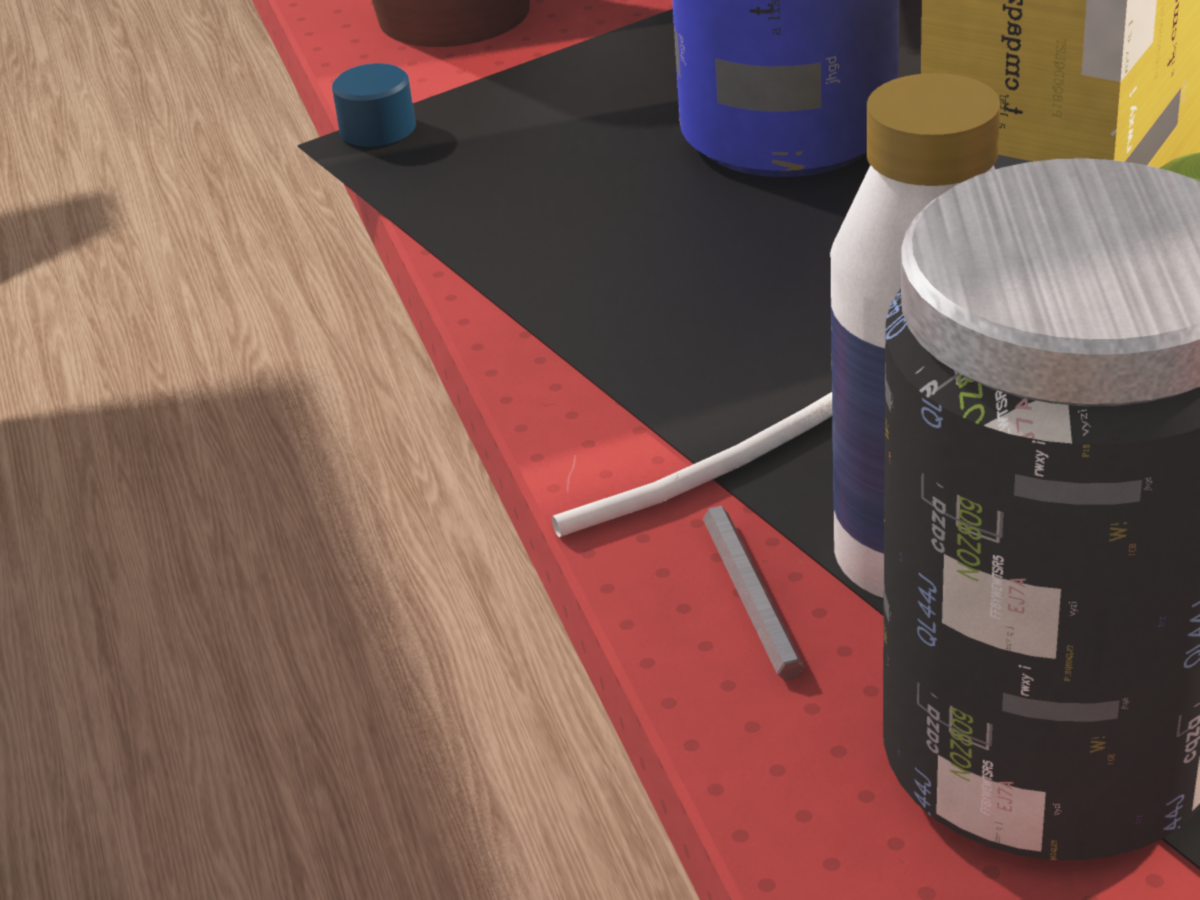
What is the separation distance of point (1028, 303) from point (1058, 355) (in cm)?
1.4

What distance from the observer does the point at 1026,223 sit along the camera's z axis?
0.40 meters

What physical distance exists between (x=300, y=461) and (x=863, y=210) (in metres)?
1.43

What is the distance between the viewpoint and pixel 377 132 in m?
0.74

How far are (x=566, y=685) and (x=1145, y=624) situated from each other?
47.64 inches

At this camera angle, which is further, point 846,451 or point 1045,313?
point 846,451

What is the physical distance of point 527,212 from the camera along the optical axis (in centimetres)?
70.0

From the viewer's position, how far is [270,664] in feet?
5.39

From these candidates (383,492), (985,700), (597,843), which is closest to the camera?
(985,700)

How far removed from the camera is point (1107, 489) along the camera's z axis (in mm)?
382

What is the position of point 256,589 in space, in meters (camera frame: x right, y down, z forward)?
(-0.291, 0.118, 1.721)

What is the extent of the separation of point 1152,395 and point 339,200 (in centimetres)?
193.3

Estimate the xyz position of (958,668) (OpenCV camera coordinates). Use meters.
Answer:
(0.075, 0.046, 0.424)

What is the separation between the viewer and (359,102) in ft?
2.41

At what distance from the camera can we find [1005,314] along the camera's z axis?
0.38m

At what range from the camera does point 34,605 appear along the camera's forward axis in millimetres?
1727

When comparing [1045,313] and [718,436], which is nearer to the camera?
[1045,313]

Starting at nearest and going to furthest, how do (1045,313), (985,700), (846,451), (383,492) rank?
(1045,313), (985,700), (846,451), (383,492)

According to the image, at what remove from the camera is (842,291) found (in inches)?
19.00

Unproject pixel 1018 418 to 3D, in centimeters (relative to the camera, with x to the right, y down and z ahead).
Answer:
(7.8, -0.6, 38.0)

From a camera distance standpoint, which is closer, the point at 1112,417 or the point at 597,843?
the point at 1112,417

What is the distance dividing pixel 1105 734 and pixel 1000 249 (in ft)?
0.34

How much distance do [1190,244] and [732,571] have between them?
17.8 cm
